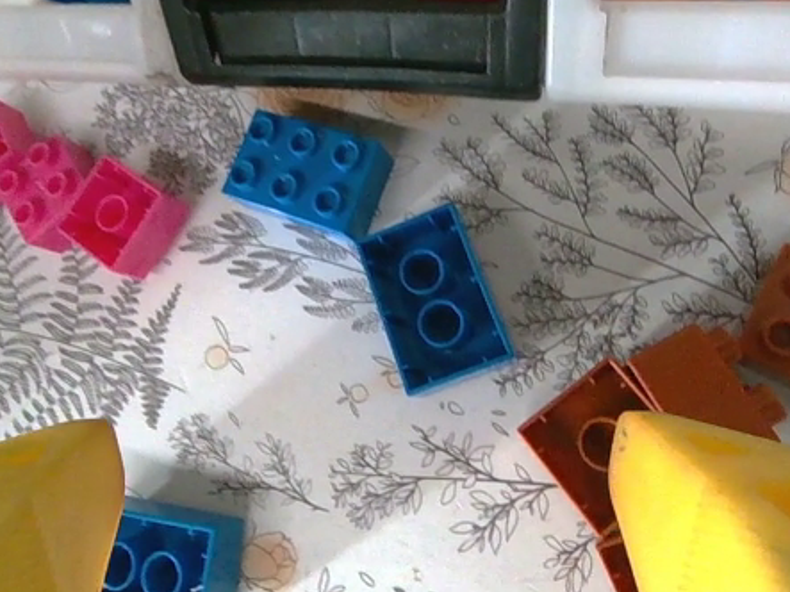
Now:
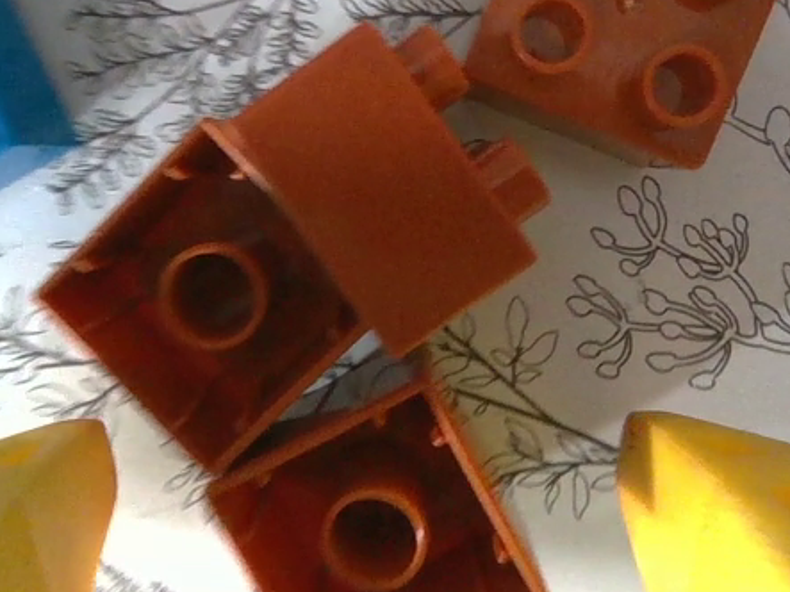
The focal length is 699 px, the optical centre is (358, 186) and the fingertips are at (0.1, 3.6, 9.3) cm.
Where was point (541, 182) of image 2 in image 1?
[782, 408]
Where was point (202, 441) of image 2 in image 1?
[595, 519]
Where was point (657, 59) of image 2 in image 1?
out of view
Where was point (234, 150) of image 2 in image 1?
[624, 374]
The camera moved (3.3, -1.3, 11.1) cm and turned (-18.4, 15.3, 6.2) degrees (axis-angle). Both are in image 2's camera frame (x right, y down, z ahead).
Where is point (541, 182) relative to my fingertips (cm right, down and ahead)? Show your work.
In image 1: (782, 408)
Lens distortion: too large to triangulate
Estimated depth ≈ 7.6 cm
Right of the camera = (x − centre x) × depth ÷ focal length = (541 − 358) × 7.6 ÷ 699 = 2.0 cm
Down from the camera = (y − centre y) × depth ÷ focal length = (182 − 186) × 7.6 ÷ 699 = 0.0 cm
From the fingertips = (right, down, depth) − fingertips = (2.0, 0.0, 7.6) − (0.1, 3.6, 9.3) = (1.9, -3.6, -1.7) cm
If I closed now, would that point be between the fingertips? no
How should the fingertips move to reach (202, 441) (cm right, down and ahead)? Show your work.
In image 1: (595, 519)
Lens distortion: small
With the camera's turn undone = (595, 519) rotated by (18.4, -15.3, -6.2) degrees = (406, 248)
Disparity in x = 406 − 202 = 204 px
Pixels from centre = 406 − 358 = 48 px
Depth = (focal length × move right − pixels from centre × move ahead) ÷ disparity = (699 × 3.3 − 48 × 11.1) ÷ 204 = (2306.7 − 532.8) ÷ 204 = 1773.9 ÷ 204 = 8.7 cm
Right of the camera = (x − centre x) × depth ÷ focal length = (202 − 358) × 8.7 ÷ 699 = -1.9 cm
Down from the camera = (y − centre y) × depth ÷ focal length = (441 − 186) × 8.7 ÷ 699 = 3.2 cm
From the fingertips = (right, down, depth) − fingertips = (-1.9, 3.2, 8.7) − (0.1, 3.6, 9.3) = (-2.0, -0.4, -0.6) cm
If I closed now, would that point be between the fingertips? maybe
